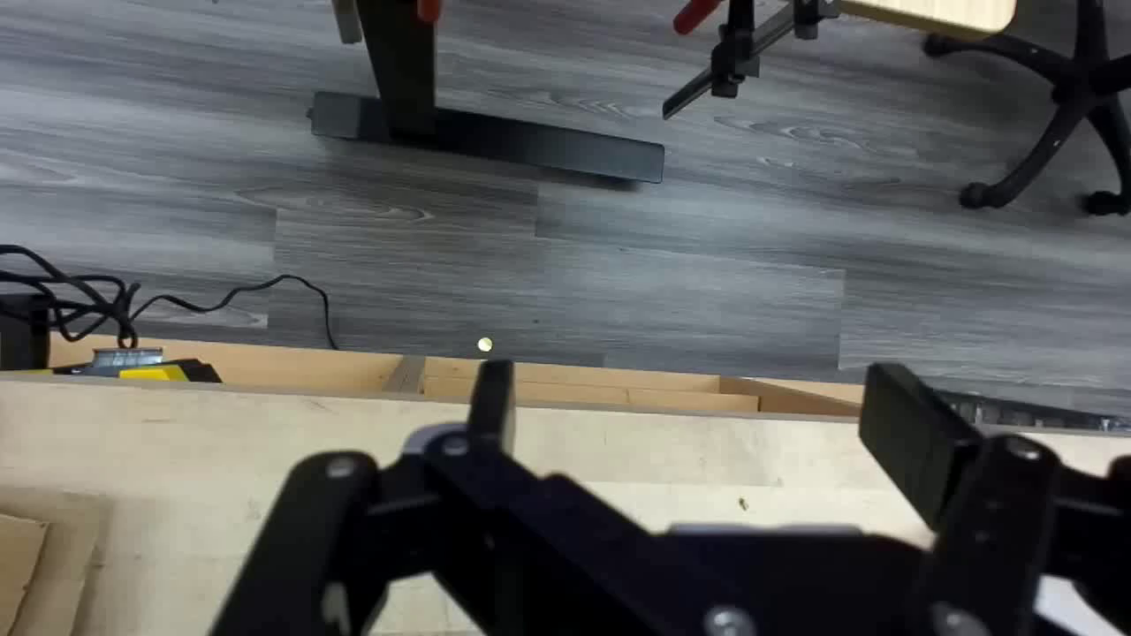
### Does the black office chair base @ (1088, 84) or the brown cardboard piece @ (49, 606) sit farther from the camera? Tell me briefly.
the black office chair base

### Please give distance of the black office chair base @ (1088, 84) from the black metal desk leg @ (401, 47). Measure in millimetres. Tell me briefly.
Straight line: 1521mm.

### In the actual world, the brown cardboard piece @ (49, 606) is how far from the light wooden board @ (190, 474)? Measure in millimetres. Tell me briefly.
Approximately 89mm.

